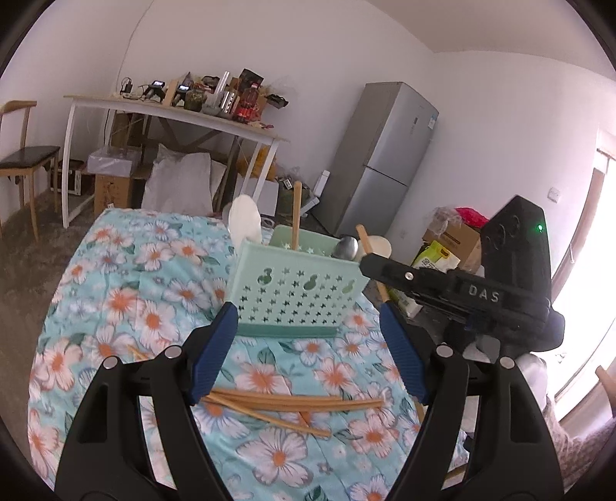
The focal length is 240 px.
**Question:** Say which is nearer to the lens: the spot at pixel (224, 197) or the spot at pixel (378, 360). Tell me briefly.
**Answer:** The nearer one is the spot at pixel (378, 360).

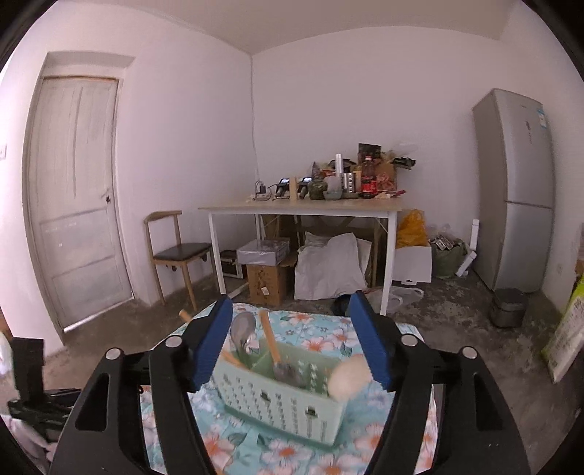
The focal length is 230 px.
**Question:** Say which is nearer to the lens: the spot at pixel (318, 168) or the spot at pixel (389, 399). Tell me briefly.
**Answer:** The nearer one is the spot at pixel (389, 399).

